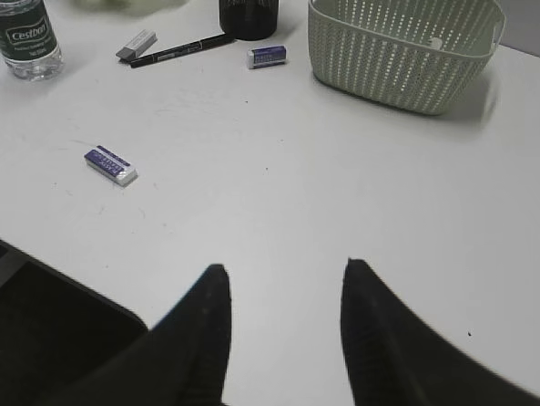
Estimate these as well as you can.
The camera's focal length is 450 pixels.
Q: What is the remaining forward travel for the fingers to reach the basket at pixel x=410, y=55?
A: Roughly 37.9 cm ahead of the tips.
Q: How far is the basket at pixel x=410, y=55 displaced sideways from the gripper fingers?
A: I'd say 13.2 cm to the right.
